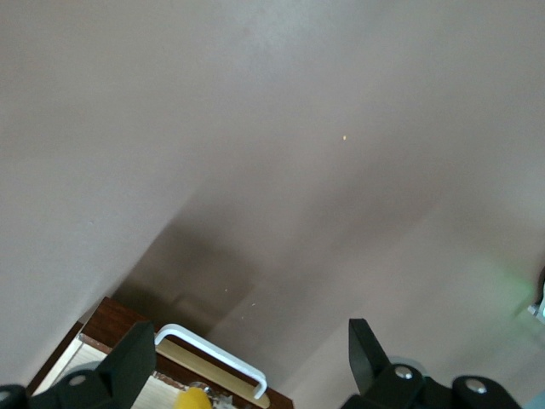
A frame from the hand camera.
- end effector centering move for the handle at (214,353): Left by 65 mm, down by 159 mm
